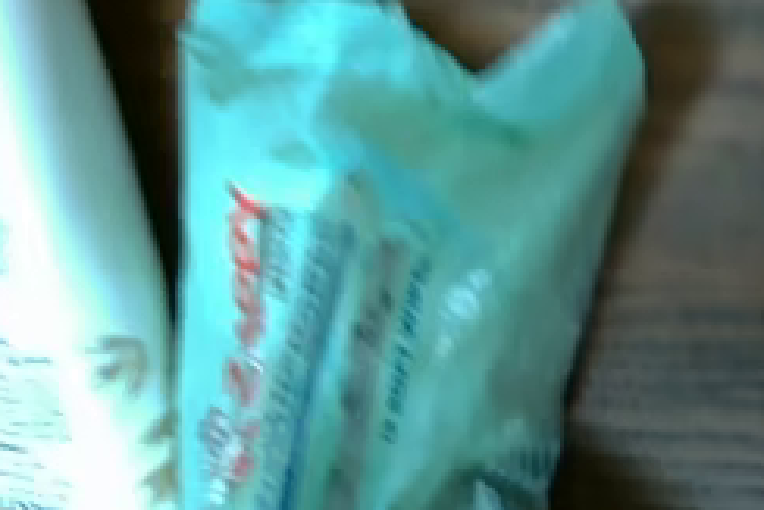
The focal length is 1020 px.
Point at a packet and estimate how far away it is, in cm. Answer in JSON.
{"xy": [399, 179], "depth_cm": 12.7}
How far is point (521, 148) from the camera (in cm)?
12.2
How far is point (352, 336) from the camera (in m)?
0.125
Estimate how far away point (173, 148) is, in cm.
17.4
